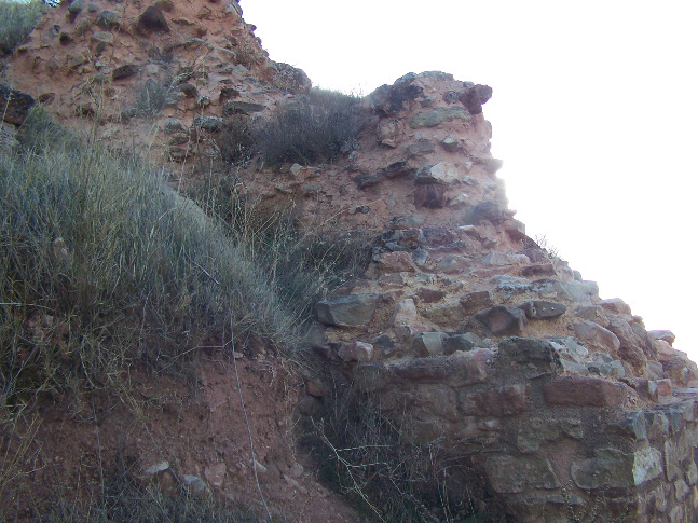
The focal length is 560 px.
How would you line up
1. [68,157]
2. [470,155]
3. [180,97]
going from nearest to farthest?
[68,157] → [470,155] → [180,97]

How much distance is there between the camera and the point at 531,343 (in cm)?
262

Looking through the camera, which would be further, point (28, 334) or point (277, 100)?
point (277, 100)

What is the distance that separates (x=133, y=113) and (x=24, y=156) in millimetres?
2589

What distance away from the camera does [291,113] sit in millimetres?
5269

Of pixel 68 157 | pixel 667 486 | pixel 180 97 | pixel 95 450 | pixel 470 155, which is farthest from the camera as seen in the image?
pixel 180 97

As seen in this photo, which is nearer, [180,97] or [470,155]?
[470,155]

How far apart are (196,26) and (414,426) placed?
5.47 metres

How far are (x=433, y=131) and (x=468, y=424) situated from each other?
9.12 ft

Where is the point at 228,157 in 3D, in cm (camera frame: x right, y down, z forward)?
(-111, -95, 518)

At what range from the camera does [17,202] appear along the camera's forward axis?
7.97 ft

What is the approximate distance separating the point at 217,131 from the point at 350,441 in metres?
3.59

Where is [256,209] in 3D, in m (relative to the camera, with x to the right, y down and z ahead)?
(-0.76, -0.43, 4.61)

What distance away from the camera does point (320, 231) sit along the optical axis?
14.1ft

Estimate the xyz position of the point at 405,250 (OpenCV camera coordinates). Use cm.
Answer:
(38, -7, 376)

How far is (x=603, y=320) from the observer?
301 cm

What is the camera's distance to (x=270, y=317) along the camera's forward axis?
2.89 metres

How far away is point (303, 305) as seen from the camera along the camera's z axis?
3401 mm

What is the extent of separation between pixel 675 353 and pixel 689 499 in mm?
1276

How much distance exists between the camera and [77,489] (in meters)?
1.98

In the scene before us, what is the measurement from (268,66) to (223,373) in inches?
201

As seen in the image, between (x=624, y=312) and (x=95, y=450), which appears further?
(x=624, y=312)

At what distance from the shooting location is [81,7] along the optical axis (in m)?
6.11
